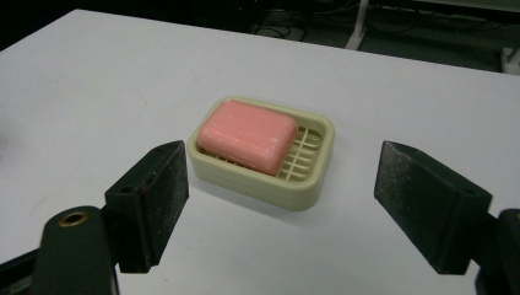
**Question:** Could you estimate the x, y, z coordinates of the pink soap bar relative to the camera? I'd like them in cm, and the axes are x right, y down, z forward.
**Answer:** (-1.1, -1.0, 22.3)

